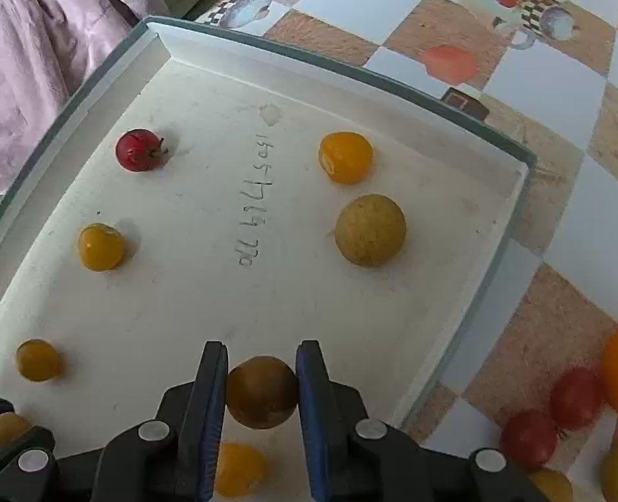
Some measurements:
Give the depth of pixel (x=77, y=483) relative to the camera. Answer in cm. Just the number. 5.7
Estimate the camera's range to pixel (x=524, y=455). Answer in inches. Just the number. 4.5
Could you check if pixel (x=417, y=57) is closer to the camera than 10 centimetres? no
